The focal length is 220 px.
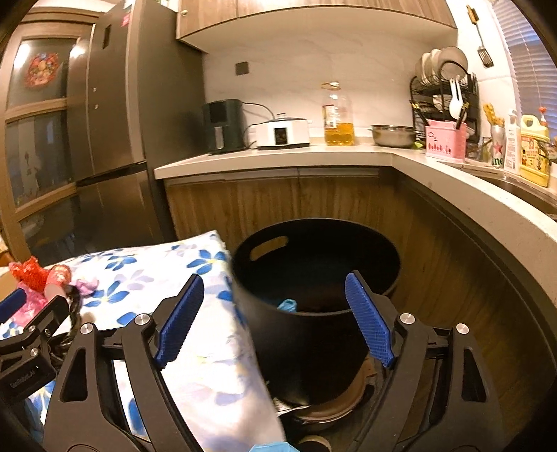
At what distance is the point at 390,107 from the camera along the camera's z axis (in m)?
1.030

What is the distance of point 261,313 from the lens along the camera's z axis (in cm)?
20.2

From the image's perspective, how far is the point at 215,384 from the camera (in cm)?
17.9

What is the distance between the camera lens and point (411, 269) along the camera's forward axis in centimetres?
53.6

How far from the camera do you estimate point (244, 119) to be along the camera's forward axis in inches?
48.08

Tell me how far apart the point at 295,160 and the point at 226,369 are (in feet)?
2.197

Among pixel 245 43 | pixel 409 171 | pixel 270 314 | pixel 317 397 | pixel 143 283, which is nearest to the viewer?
pixel 270 314

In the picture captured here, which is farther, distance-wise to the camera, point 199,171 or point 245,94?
point 245,94

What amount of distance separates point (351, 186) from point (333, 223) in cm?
43.6

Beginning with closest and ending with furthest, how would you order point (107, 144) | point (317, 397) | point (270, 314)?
point (270, 314) → point (317, 397) → point (107, 144)

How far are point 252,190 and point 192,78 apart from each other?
900 millimetres

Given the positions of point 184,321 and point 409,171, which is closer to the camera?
point 184,321

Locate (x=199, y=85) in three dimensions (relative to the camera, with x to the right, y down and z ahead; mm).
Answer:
(-509, -910, 1108)

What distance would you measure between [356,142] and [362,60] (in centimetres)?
56.5

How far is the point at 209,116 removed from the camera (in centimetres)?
101.9

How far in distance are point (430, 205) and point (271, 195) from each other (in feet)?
1.847

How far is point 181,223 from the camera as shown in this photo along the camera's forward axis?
96.5 cm

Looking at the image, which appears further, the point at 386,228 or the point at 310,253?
the point at 386,228

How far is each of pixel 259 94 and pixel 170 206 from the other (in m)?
0.850

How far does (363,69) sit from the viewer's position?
3.164 feet

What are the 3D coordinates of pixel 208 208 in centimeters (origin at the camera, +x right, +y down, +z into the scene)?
(-30.3, -7.4, 89.6)

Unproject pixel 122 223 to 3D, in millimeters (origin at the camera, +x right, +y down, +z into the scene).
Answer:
(-782, -7, 878)

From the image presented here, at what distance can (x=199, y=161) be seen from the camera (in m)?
0.801
